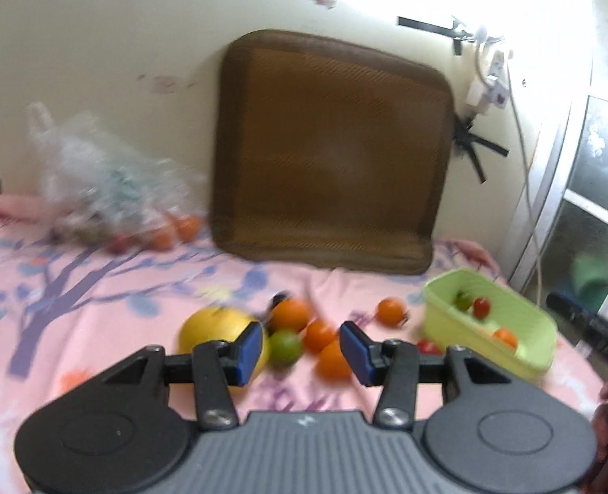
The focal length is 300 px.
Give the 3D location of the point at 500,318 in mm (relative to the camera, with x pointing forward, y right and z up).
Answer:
(343, 276, -97)

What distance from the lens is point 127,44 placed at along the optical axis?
289 millimetres

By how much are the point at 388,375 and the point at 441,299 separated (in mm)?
304

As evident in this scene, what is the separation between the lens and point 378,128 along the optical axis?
41.0 cm

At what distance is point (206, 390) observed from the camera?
2.71 inches

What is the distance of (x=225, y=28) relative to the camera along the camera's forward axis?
31.7 centimetres

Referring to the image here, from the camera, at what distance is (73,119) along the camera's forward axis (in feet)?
0.965

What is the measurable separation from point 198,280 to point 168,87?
0.882ft

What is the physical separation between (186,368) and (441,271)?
48.8 centimetres

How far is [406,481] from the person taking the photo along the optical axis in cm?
3.8

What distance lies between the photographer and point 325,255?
421 millimetres

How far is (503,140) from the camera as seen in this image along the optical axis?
48.5cm

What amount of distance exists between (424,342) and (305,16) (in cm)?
43.8

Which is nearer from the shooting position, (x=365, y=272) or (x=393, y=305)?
(x=393, y=305)

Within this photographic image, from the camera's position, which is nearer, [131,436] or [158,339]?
[131,436]

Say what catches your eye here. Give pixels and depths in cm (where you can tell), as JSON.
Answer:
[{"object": "green tomato", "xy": [285, 347], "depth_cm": 21.6}, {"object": "brown cushion", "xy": [330, 153], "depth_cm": 41.4}, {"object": "pink sheet", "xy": [99, 288], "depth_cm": 24.3}, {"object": "large yellow citrus", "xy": [215, 334]}, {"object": "clear plastic bag", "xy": [99, 185]}, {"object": "green basket", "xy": [538, 324], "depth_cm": 29.7}]

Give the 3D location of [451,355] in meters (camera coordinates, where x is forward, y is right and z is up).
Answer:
(0.087, 0.050, -0.036)

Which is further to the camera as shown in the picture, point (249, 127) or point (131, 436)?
point (249, 127)
